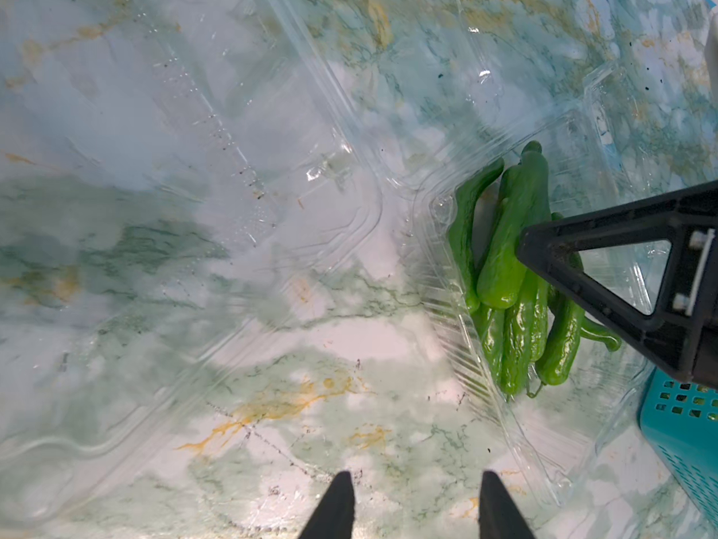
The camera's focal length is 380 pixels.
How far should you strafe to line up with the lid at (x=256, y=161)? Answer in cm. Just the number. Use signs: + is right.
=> -6.8
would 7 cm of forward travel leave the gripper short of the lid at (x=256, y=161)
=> yes
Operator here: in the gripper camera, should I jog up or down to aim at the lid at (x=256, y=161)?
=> up
